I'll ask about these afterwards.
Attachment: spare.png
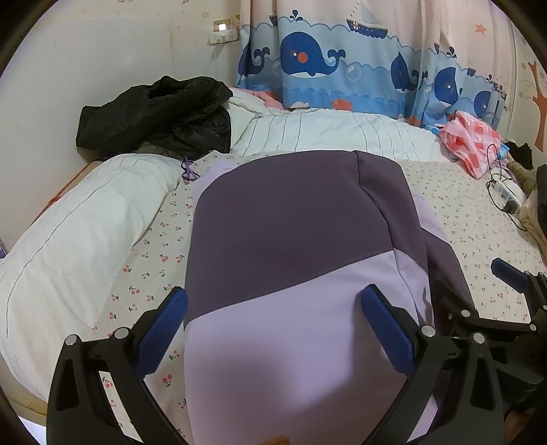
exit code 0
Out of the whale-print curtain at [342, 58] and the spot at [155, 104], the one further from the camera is the whale-print curtain at [342, 58].
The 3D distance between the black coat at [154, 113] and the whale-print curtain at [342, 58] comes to 82 cm.
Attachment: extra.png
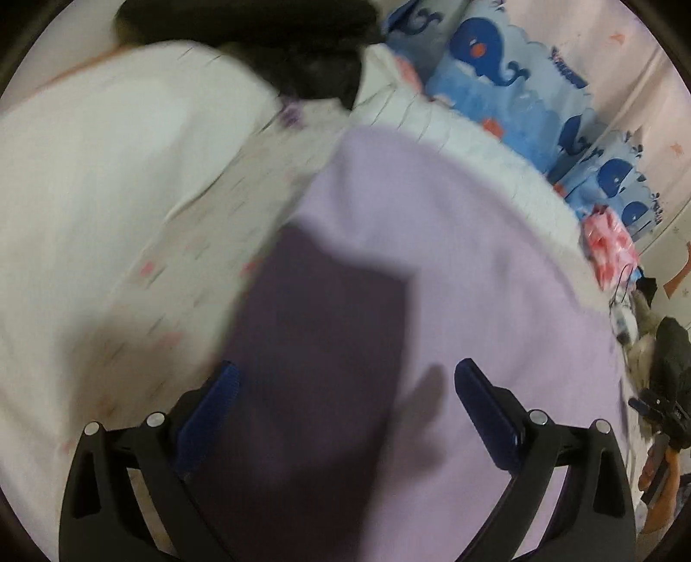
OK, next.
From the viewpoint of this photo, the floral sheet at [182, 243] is 16 cm away.
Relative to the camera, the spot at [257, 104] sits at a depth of 27 cm.
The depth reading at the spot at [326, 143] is 34 cm.
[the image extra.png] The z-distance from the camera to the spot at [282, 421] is 11 cm.
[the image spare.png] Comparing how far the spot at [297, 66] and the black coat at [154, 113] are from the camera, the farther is the spot at [297, 66].
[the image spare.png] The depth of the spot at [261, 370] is 10 cm.
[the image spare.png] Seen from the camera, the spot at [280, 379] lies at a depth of 9 cm.
